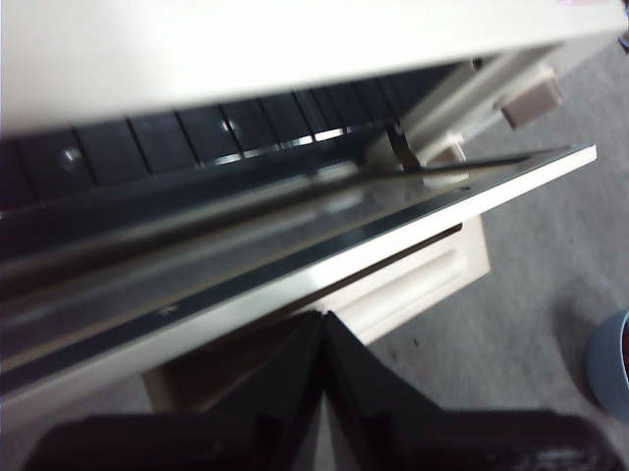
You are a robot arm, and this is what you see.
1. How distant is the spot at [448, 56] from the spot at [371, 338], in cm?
10.5 cm
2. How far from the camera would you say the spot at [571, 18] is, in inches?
7.5 in
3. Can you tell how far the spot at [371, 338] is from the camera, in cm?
17.1 cm
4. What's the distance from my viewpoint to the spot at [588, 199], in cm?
50.0 cm
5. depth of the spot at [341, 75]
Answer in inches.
5.2 in
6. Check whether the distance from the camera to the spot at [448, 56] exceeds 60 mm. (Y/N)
Y
